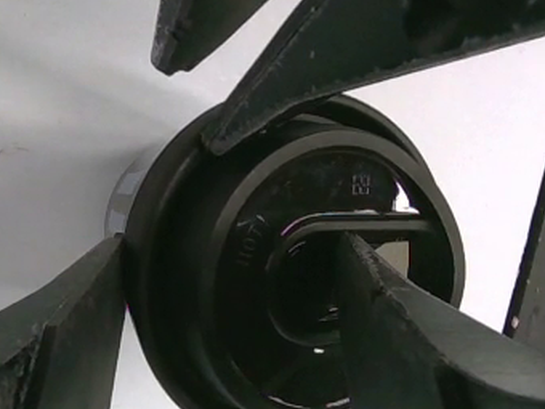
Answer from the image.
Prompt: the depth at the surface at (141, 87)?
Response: ~8.9 inches

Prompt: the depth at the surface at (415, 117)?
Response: ~11.2 inches

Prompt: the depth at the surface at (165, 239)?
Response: ~5.4 inches

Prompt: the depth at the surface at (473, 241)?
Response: ~12.2 inches

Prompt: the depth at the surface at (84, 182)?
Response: ~8.6 inches

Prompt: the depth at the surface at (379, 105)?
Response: ~10.8 inches

